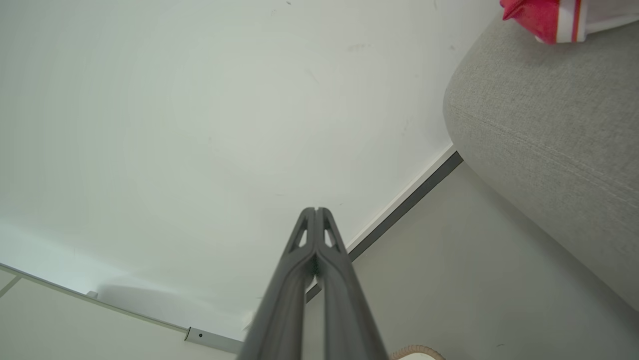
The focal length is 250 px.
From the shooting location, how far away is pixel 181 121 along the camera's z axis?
0.575 m

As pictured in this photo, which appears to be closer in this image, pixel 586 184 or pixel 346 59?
pixel 586 184

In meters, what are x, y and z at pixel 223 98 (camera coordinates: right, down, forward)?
(-0.217, -0.187, 0.553)

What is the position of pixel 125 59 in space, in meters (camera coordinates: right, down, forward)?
(-0.413, -0.258, 0.501)

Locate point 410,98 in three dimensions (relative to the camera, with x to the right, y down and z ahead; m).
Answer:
(0.217, -0.193, 0.570)

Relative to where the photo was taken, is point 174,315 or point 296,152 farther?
point 174,315

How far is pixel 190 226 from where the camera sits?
0.736 m

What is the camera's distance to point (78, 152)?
1.969 feet

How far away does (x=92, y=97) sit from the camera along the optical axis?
1.753ft

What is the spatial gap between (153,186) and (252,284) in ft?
1.561

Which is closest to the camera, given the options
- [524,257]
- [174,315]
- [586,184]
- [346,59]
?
[586,184]

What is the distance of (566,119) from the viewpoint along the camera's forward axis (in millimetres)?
178

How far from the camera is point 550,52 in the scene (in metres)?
0.202

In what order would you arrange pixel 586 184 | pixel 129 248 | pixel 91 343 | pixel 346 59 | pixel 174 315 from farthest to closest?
1. pixel 174 315
2. pixel 129 248
3. pixel 91 343
4. pixel 346 59
5. pixel 586 184

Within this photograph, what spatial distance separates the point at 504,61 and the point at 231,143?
0.550 meters

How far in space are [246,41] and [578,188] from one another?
1.824 ft

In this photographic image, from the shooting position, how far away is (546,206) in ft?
0.707

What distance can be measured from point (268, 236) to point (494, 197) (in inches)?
24.07

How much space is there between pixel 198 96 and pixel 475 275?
0.705m

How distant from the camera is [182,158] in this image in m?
0.623

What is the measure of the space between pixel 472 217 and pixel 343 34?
49.1 centimetres

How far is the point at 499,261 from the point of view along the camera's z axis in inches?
17.88

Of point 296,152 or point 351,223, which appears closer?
point 296,152
